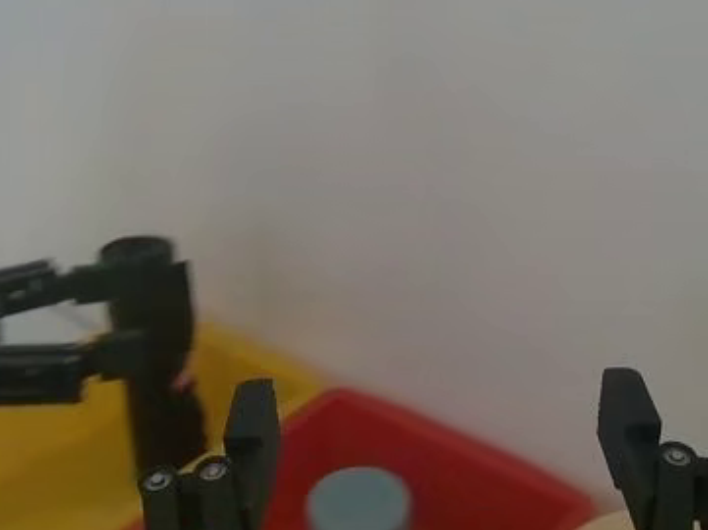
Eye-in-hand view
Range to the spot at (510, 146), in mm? 378 mm
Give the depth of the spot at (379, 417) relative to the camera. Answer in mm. 469 mm
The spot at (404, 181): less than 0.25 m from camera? No
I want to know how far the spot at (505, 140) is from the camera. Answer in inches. 14.9 in
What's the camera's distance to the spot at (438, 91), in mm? 395 mm
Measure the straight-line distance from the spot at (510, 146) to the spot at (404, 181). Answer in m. 0.072 m
